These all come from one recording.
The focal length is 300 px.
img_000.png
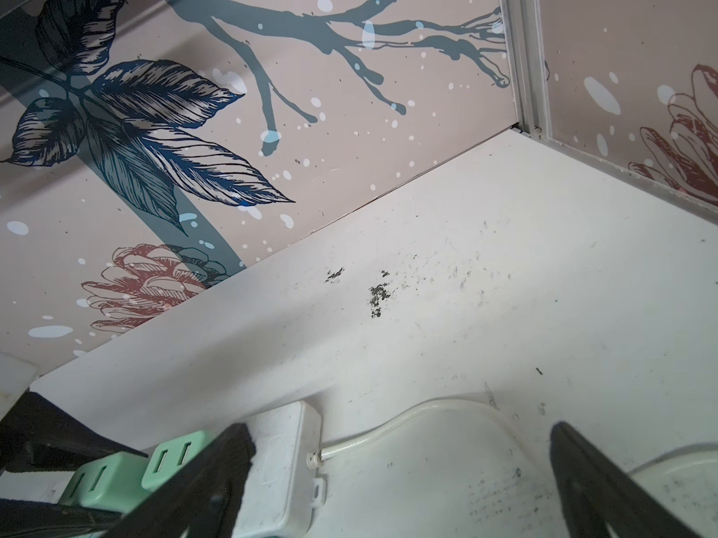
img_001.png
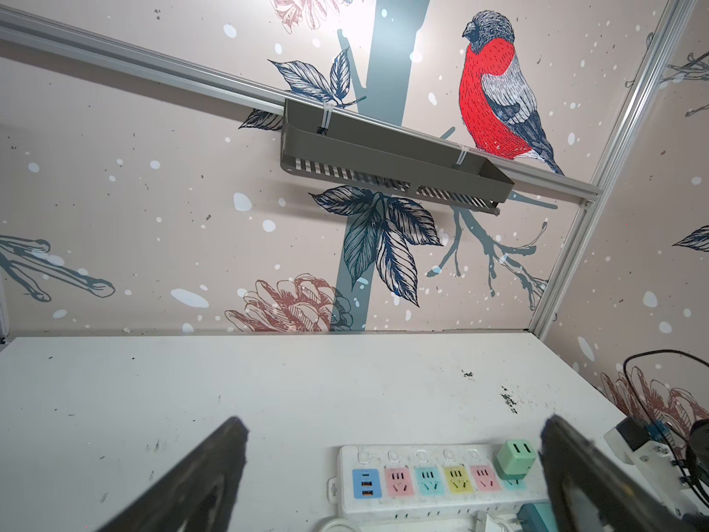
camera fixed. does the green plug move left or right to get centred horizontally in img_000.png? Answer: right
